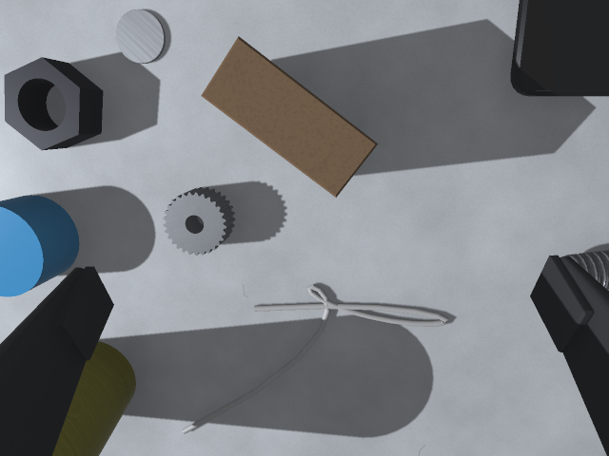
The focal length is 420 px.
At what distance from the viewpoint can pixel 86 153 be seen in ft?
0.762

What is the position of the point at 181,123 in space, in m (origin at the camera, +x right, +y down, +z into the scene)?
(-0.065, -0.055, 0.223)

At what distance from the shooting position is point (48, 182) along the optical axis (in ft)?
0.783

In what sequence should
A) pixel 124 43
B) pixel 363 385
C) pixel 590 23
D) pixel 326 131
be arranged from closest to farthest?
1. pixel 326 131
2. pixel 590 23
3. pixel 124 43
4. pixel 363 385

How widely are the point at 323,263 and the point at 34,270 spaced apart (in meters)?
0.150

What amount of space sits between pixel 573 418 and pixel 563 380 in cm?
2.6

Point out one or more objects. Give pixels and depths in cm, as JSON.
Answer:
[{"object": "coin", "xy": [140, 36], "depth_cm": 21.2}, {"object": "cylinder", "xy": [34, 243], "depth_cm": 21.5}, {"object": "box", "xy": [287, 118], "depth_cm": 15.6}, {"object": "cup", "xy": [97, 403], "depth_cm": 22.2}, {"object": "gear", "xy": [191, 227], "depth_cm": 22.3}, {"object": "nut", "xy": [33, 104], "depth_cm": 21.9}]

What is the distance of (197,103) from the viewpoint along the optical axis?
0.721ft

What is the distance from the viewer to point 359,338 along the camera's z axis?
243 mm

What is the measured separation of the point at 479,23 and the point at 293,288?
16.2cm

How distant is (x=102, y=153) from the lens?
9.11 inches

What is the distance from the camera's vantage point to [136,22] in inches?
8.30

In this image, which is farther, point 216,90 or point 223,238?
point 223,238

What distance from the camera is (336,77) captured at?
0.689 ft

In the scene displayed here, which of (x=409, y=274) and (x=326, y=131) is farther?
(x=409, y=274)

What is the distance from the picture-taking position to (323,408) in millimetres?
256

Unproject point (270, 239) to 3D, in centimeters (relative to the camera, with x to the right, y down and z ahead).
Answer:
(-1.9, 0.7, 23.4)

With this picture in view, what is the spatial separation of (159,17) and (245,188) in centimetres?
9.4
